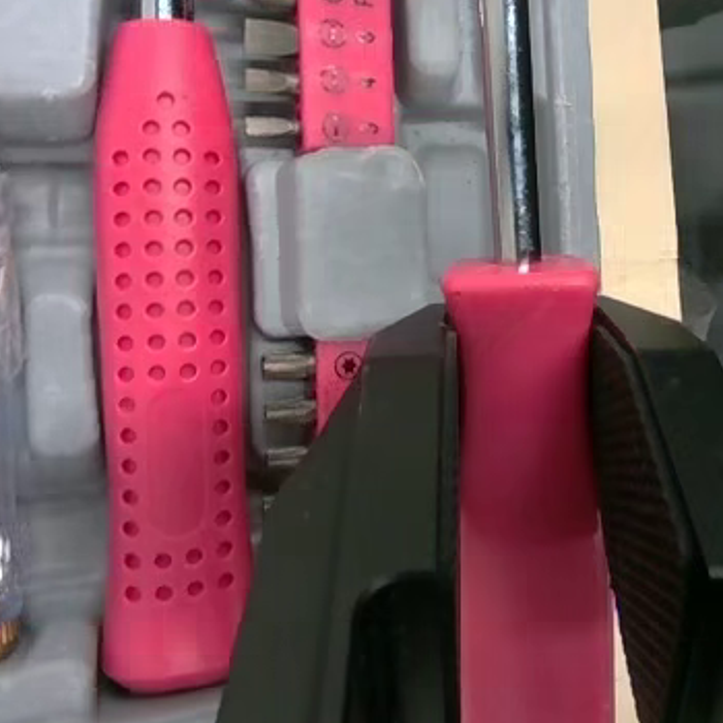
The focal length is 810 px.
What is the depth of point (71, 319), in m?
0.126
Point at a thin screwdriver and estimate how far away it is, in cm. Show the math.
Pixel: (164, 153)
Endpoints: (96, 227), (238, 225)
Apparent size = √((238 - 96)² + (227 - 225)²) = 142 px
Actual size ≈ 2.1 cm
Distance from the camera = focal length × actual size / apparent size = 810 × 2.1 / 142 = 12.0 cm
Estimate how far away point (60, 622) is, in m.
0.124
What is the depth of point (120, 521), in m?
0.124
